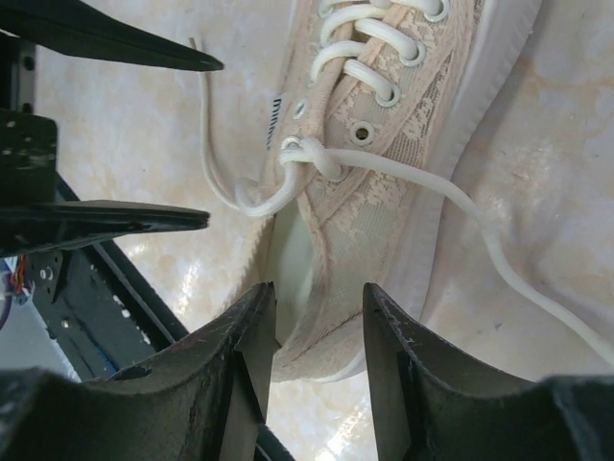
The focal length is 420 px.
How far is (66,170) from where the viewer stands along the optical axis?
41.3 centimetres

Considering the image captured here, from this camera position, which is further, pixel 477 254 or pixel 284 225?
pixel 477 254

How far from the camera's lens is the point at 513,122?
0.557 ft

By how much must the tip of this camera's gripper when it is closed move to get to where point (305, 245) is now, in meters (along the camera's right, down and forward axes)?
(-0.004, -0.016, 0.002)

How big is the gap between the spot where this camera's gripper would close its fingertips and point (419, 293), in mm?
66

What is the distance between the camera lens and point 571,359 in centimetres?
16.5

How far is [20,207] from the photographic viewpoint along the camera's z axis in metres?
0.154

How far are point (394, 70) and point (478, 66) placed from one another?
0.029m

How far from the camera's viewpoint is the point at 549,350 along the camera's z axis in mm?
169

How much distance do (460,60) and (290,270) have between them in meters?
0.096

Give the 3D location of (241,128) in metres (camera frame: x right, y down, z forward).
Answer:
(-0.041, -0.065, 0.265)

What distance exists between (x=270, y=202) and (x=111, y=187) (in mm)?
273

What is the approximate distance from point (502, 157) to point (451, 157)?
2.8 centimetres

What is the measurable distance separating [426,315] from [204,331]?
0.443 feet

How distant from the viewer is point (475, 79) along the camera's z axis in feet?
0.474

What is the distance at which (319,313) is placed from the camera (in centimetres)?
15.2

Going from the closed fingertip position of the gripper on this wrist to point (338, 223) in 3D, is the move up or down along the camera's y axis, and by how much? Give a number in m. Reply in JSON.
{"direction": "up", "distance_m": 0.024}

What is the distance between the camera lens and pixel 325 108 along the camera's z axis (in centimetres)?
14.8

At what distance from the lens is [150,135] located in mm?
325

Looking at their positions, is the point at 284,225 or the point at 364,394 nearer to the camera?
the point at 284,225

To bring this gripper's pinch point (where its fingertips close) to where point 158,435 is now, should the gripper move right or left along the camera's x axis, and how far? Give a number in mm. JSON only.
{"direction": "left", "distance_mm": 22}

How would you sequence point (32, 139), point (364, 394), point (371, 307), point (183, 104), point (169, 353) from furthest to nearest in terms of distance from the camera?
1. point (183, 104)
2. point (364, 394)
3. point (32, 139)
4. point (371, 307)
5. point (169, 353)

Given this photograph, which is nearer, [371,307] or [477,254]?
[371,307]

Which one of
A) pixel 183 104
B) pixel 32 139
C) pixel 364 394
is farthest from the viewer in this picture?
pixel 183 104

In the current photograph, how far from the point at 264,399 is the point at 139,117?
0.282 metres

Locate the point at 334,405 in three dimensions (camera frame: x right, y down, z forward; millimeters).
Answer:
(16, 103, 242)

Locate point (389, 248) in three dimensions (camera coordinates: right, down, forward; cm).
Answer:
(3.0, 0.7, 15.2)
